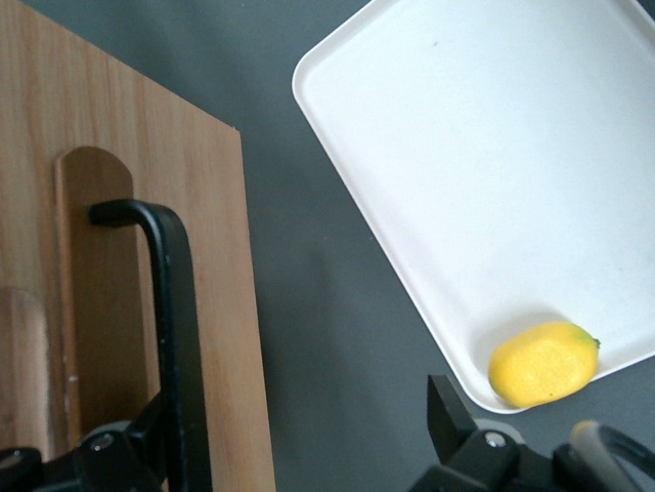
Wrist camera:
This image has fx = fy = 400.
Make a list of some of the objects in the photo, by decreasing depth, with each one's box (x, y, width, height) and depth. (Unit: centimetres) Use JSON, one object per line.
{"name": "white tray", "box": [293, 0, 362, 413], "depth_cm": 34.2}
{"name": "yellow lemon", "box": [488, 321, 112, 87], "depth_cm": 28.9}

